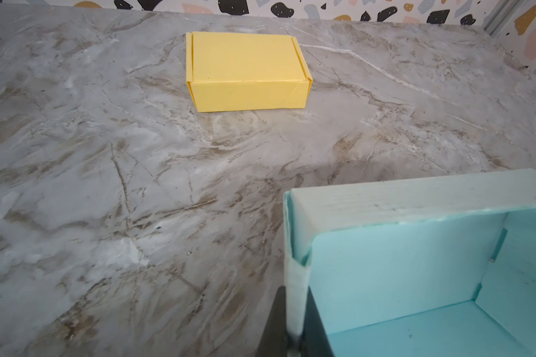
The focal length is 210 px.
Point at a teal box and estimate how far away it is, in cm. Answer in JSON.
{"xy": [445, 266], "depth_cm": 13.8}
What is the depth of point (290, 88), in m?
0.277
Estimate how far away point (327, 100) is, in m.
0.326
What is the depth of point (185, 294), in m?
0.180
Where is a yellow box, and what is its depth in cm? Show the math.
Location: (247, 71)
Endpoints: (186, 72), (308, 71)
Size in the image = sqrt((308 - 186)^2 + (72 - 71)^2) = 122 px
True size ≈ 15.2 cm
Distance from the camera = focal length * true size / size in the image = 210 * 15.2 / 122 = 26.2 cm
